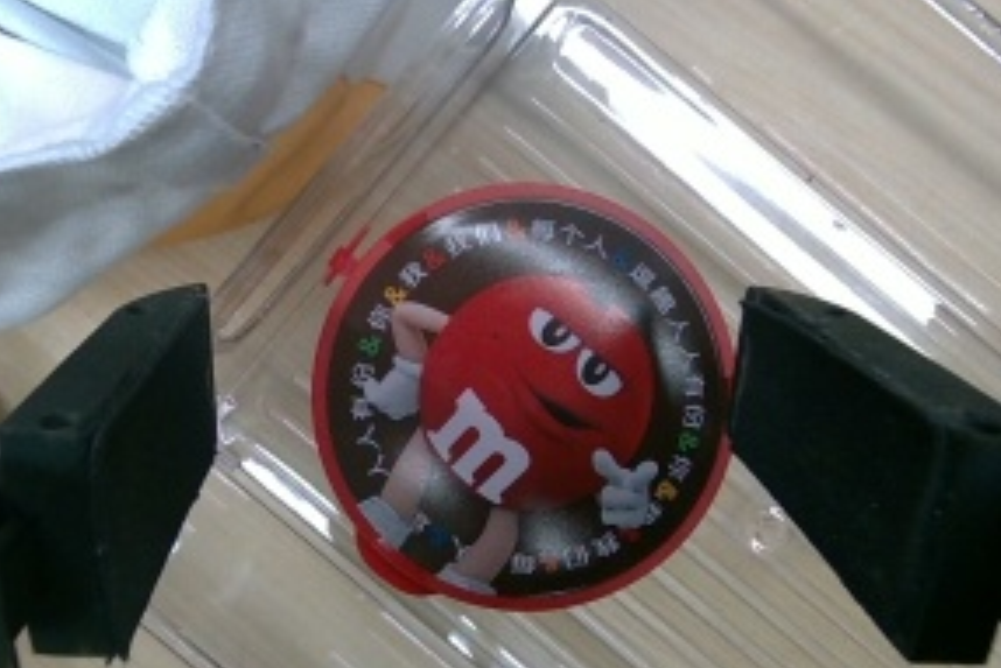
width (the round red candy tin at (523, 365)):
5.7 cm
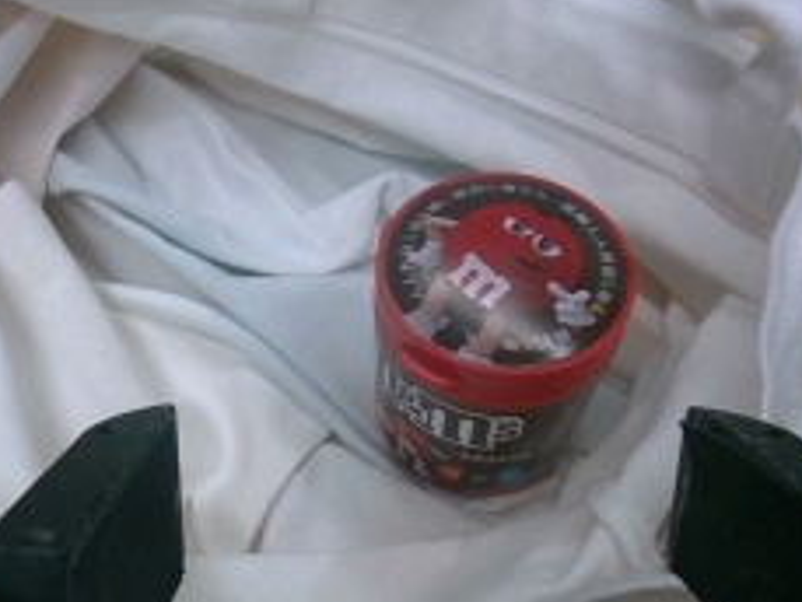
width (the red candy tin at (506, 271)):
5.7 cm
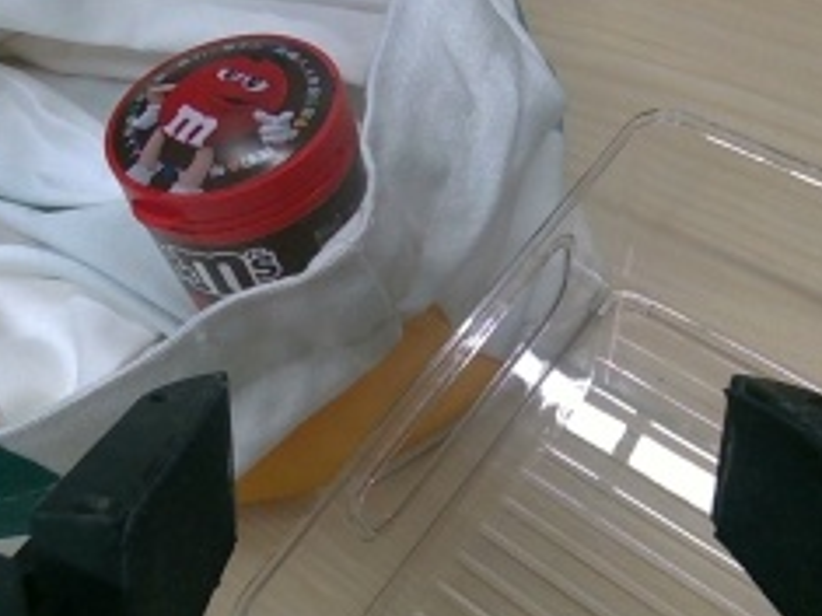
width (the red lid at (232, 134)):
5.8 cm
